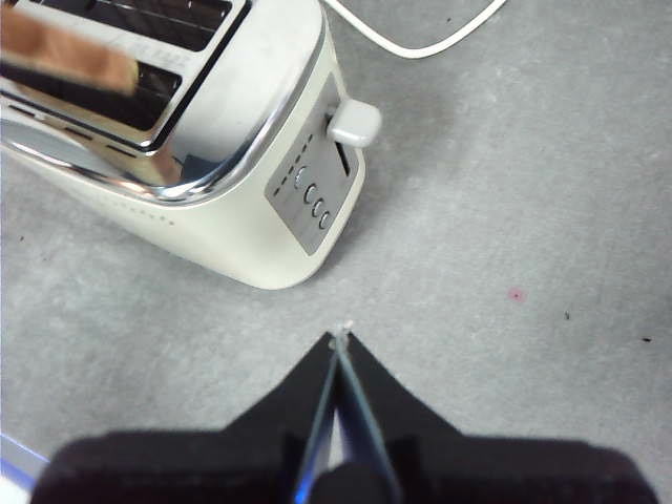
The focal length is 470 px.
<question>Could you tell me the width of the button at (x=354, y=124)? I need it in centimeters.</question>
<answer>Just about 3.0 centimeters.</answer>
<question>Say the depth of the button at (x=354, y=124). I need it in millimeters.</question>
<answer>279 millimeters or so.</answer>
